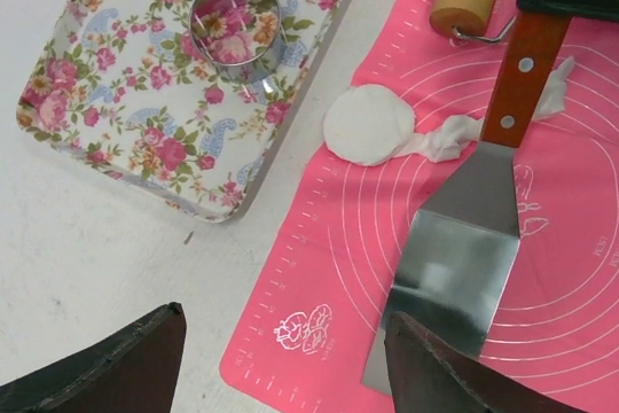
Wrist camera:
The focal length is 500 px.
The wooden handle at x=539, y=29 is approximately 2.3 centimetres in width.
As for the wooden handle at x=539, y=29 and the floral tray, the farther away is the floral tray.
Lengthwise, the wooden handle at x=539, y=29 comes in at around 6.9 centimetres.
